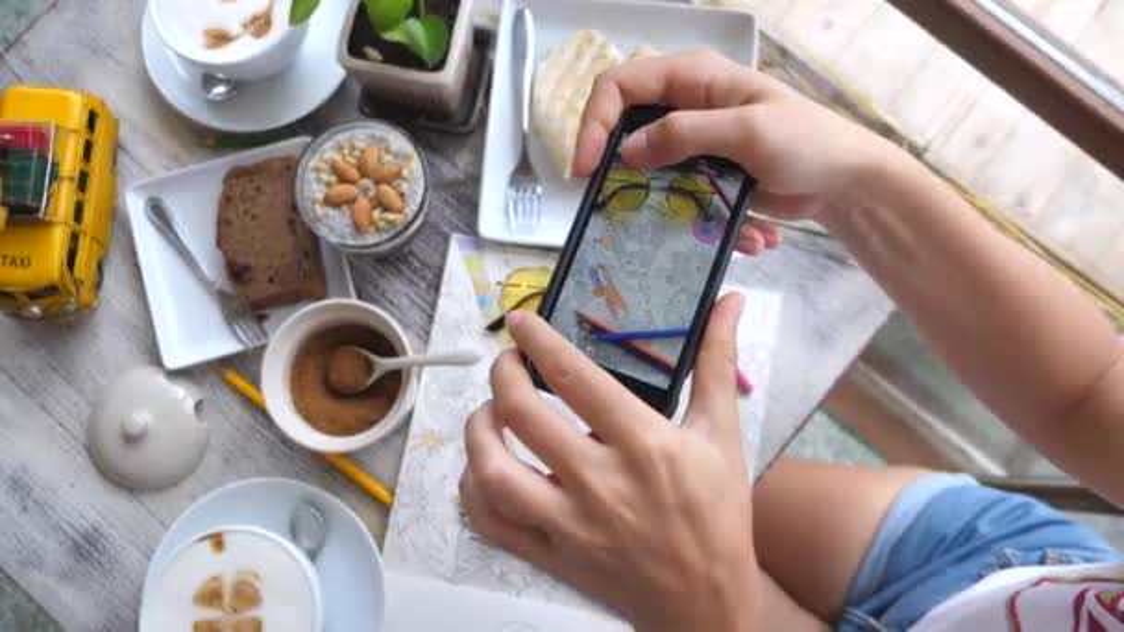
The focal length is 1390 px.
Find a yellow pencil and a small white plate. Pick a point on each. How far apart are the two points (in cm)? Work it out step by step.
Yellow pencil: at (331, 459), depth ~ 92.5 cm
Small white plate: at (172, 274), depth ~ 94.8 cm
Gap in the image plane ~ 16.7 cm
Depth gap = 94.8 - 92.5 = 2.3 cm
Distance = sqrt(gap in the image plane**2 + depth gap**2) = sqrt(16.7**2 + 2.3**2) = 16.9 cm
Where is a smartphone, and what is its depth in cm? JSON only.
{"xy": [647, 265], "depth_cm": 75.9}
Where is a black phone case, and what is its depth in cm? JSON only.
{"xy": [708, 291], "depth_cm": 74.7}
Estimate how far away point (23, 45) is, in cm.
98.1
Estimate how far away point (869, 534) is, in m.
0.96
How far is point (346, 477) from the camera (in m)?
0.93
